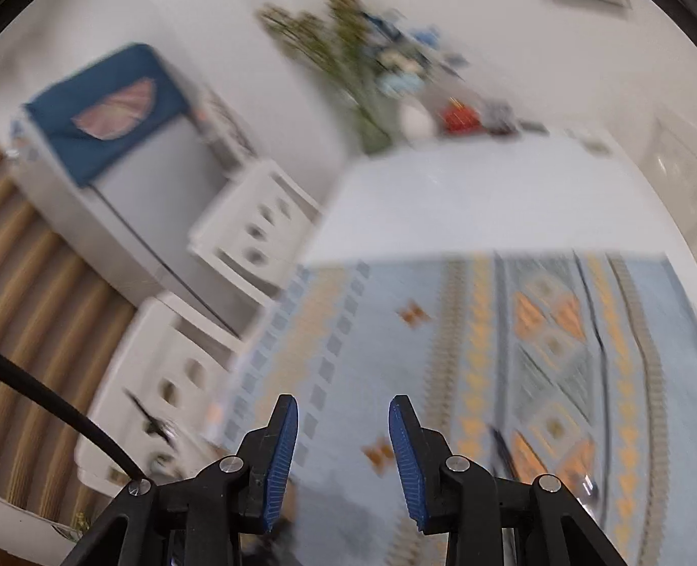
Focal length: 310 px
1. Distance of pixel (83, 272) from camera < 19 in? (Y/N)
N
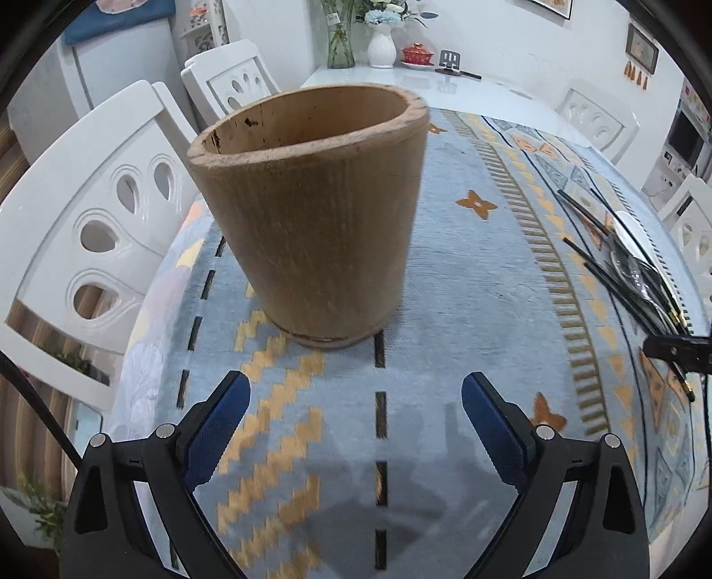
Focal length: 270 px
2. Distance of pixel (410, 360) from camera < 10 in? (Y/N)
Y
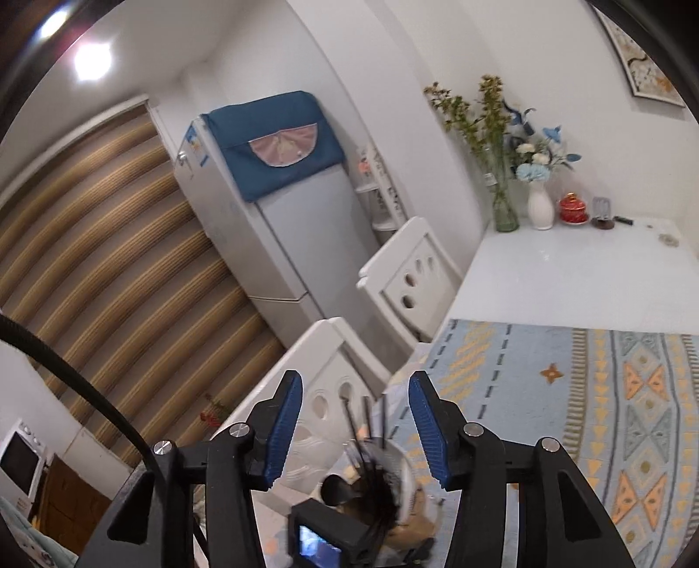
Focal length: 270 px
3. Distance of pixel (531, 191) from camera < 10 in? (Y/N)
N
